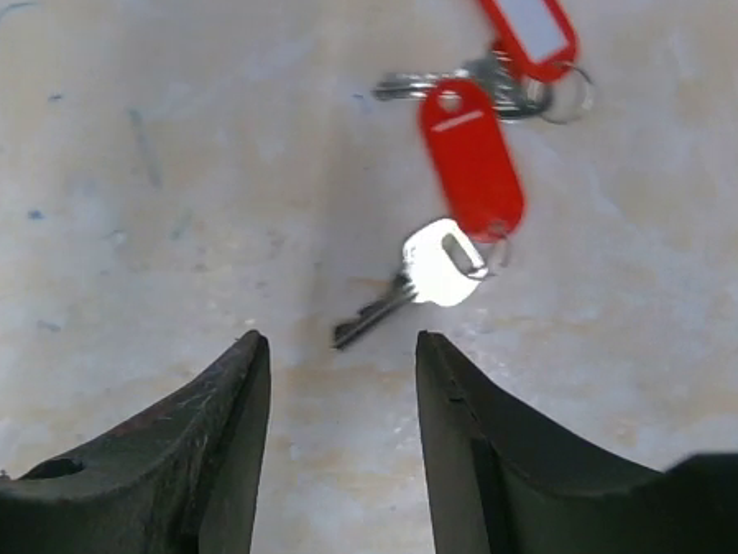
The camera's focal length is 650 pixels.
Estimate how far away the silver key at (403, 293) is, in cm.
19.8
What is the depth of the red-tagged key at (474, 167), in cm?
19.2
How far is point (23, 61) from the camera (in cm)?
18.8
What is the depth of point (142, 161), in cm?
19.1
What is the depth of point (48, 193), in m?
0.192
